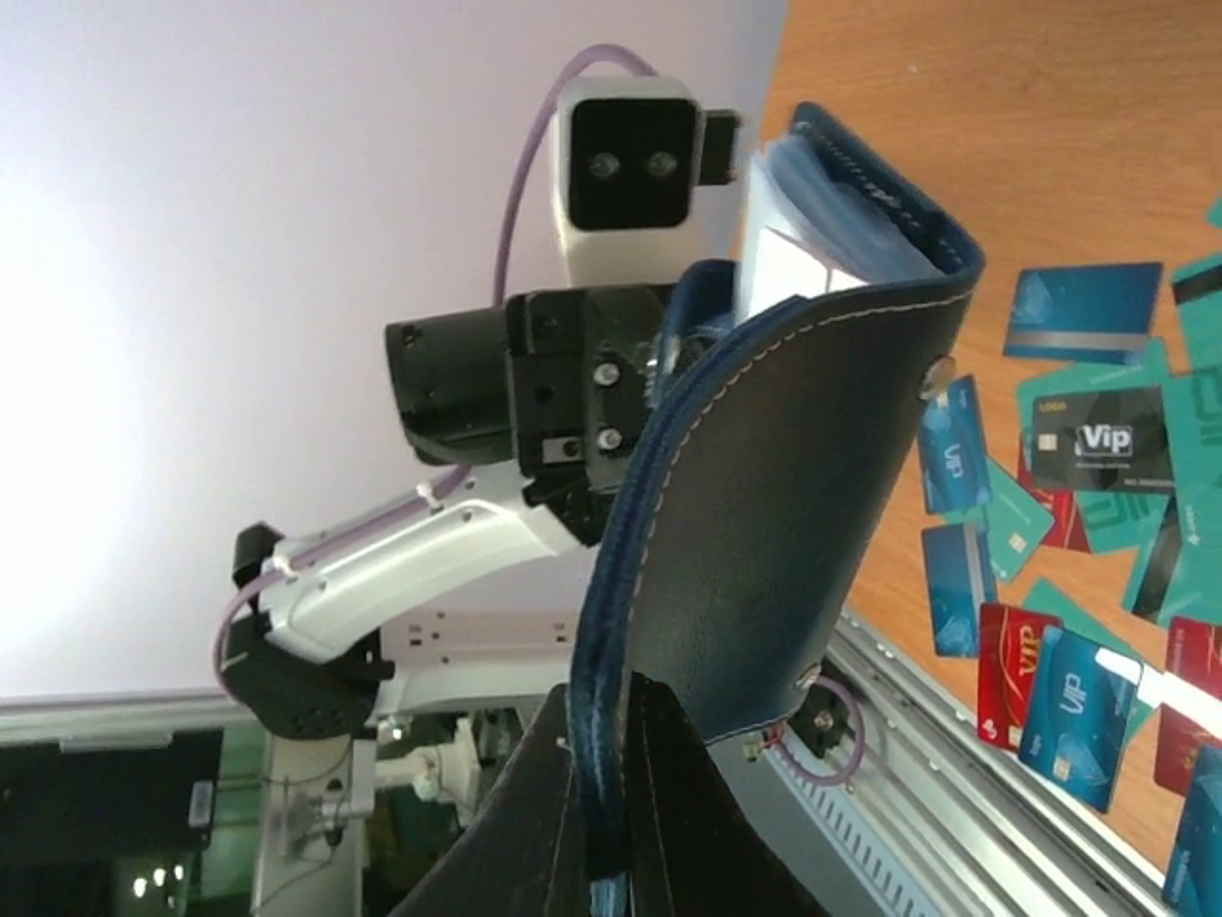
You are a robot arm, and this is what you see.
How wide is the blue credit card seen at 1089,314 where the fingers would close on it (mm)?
54 millimetres.
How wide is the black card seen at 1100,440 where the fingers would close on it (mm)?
70 millimetres.
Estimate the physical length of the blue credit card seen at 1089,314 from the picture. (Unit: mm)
78 millimetres.
